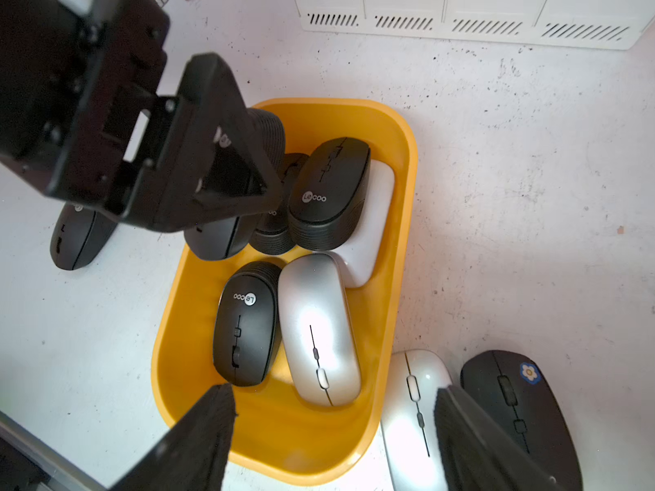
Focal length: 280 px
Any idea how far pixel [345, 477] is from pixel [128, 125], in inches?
Approximately 9.8 in.
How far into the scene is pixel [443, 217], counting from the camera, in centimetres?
Approximately 24.3 cm.
